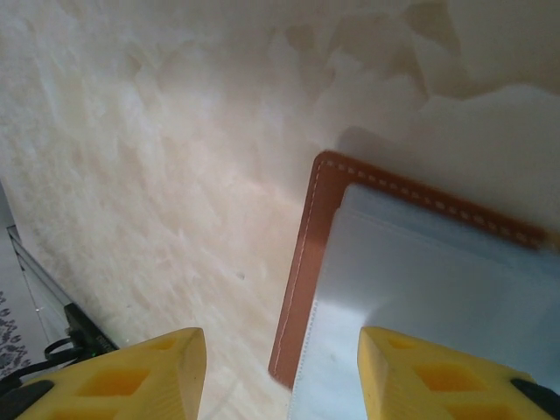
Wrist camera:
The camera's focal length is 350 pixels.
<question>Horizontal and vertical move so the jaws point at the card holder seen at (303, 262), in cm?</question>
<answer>right by 0.7 cm, up by 0.6 cm</answer>
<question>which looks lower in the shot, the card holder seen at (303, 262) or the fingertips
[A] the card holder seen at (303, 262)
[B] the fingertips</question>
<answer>[B]</answer>
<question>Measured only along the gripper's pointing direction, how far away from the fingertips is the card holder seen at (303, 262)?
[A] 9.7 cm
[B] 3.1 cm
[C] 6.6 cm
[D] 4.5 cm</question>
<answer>[B]</answer>
